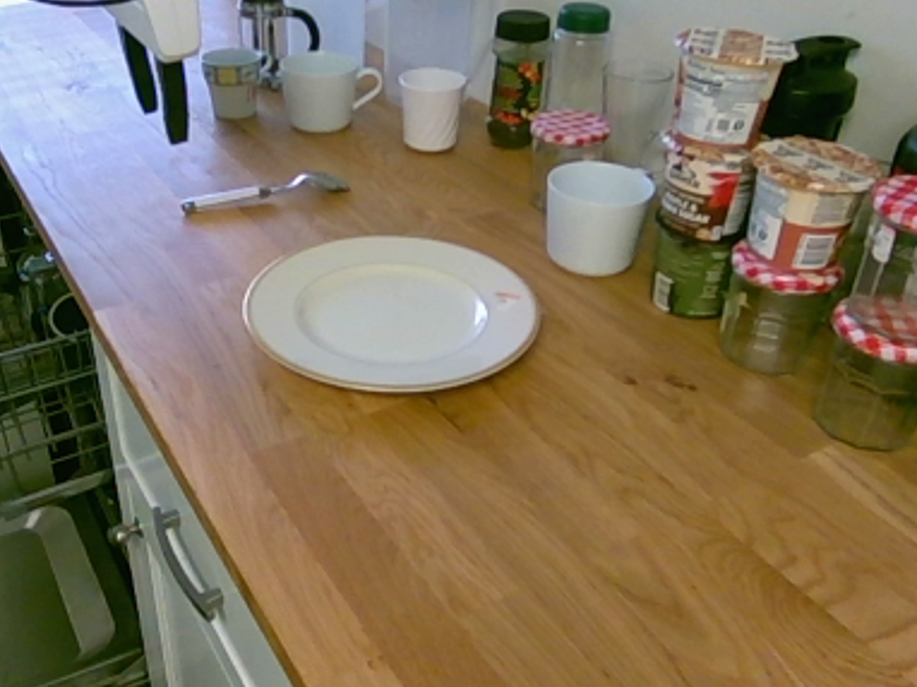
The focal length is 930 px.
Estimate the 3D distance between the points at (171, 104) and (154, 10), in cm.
10.9
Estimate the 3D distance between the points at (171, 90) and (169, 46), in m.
0.070
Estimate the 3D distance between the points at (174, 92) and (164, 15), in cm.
9.3
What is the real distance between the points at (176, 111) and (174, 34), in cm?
9.9
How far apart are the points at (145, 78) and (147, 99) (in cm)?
2.2
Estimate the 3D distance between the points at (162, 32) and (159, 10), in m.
0.017
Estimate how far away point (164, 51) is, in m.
0.784
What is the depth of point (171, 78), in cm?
83.9
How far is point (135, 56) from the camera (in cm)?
91.4
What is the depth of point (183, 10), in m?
0.772
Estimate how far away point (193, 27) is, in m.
0.782
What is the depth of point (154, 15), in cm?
76.4
